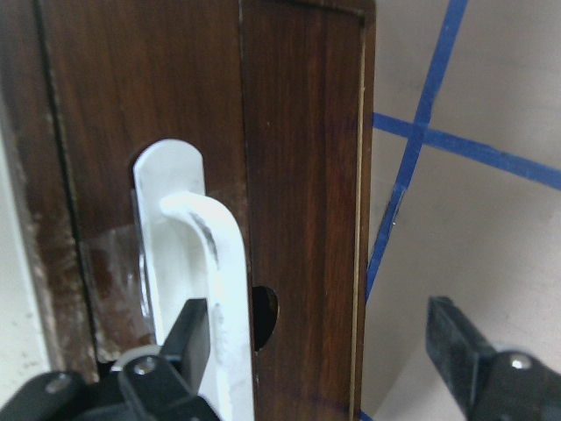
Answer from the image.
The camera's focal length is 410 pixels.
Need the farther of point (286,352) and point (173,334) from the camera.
point (286,352)

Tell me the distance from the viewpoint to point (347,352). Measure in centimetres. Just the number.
30

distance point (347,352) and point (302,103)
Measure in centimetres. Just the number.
18

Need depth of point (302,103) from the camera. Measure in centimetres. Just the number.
22

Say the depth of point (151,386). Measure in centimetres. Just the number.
9

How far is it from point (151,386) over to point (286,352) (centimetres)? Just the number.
16

